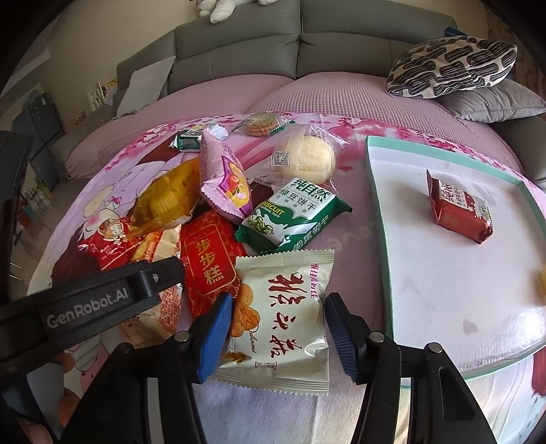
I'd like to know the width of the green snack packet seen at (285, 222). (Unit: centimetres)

4.6 centimetres

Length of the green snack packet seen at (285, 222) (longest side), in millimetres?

74 millimetres

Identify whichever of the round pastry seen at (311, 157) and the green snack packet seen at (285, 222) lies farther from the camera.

The round pastry

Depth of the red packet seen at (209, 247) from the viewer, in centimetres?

16.1 centimetres

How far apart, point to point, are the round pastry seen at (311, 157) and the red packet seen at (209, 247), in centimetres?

11.7 centimetres

